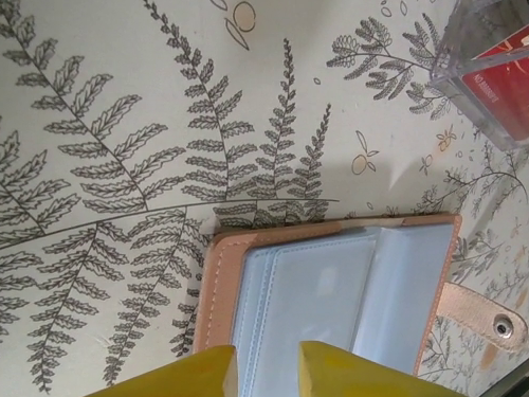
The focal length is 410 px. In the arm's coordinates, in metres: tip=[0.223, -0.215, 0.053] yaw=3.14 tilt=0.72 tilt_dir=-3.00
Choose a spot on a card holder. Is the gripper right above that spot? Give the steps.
Card holder: at (220, 276)
Where the gripper would land: (180, 294)
Error right in the picture ≈ 0.010 m
Error up in the picture ≈ 0.005 m
Picture right, in the arm's axes = (cos(yaw), sin(yaw)) = (cos(3.14), sin(3.14)) = (-1.000, 0.002)
Picture up, in the arm's axes = (-sin(yaw), cos(yaw)) = (-0.002, -1.000)
Move = error right · picture right + error up · picture up = 0.010 · (-1.000, 0.002) + 0.005 · (-0.002, -1.000) = (-0.010, -0.005) m
Goal = tip + move = (0.223, -0.215) + (-0.010, -0.005) = (0.213, -0.220) m
Length of the move = √((-0.010)² + (-0.005)²) = 0.011 m
Lined up (within 0.02 m)? 0.011 < 0.02, so yes
